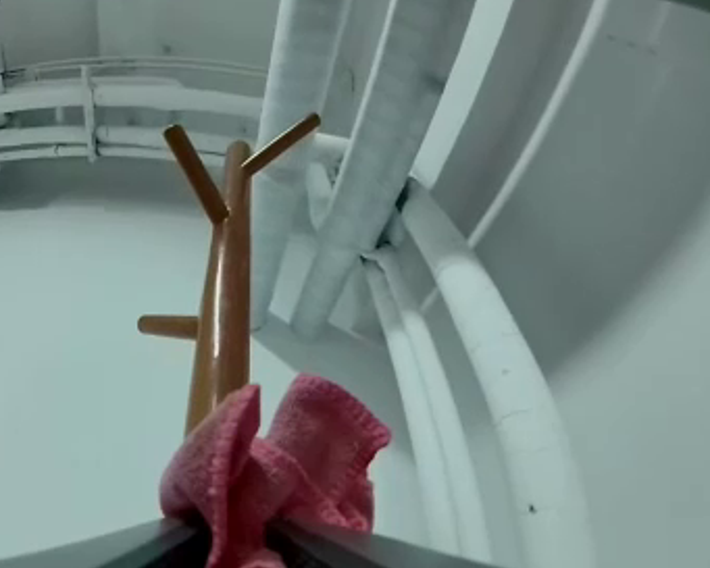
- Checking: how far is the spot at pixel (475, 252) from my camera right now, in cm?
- 82.8 cm
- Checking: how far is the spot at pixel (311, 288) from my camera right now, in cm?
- 86.9 cm
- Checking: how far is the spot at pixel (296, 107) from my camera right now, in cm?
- 56.9 cm
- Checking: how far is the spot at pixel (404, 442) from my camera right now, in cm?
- 82.1 cm
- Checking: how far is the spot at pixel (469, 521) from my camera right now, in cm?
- 36.8 cm
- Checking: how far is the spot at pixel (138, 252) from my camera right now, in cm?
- 97.0 cm
